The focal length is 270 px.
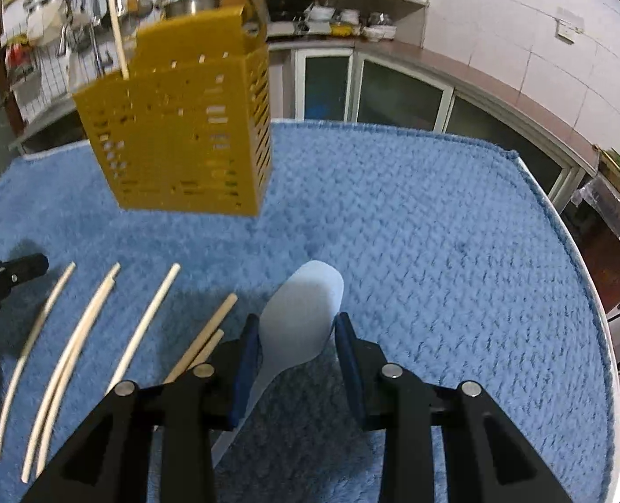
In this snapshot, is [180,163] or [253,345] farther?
[180,163]

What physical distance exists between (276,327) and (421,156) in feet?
0.932

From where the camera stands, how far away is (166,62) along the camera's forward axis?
175 millimetres

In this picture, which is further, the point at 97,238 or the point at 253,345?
the point at 97,238

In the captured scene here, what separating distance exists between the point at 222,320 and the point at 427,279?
149 millimetres

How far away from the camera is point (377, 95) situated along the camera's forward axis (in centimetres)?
106.9

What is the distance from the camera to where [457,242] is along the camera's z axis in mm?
217

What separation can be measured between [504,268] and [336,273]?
6.91 inches

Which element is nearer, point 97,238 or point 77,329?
point 77,329

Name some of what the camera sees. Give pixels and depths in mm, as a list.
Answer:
- pale spoon (302, 313): 119 mm

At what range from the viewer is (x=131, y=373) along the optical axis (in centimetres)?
13.3

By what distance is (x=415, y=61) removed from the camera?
30.67 inches

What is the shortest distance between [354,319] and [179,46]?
0.868 feet

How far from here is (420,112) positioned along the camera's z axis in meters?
0.914

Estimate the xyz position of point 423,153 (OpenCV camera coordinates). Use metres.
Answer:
(0.144, -0.123, 0.305)

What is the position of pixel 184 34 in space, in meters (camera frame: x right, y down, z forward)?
(-0.105, -0.187, 0.157)

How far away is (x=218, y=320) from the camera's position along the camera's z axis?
0.526ft

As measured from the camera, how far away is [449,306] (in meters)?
0.178
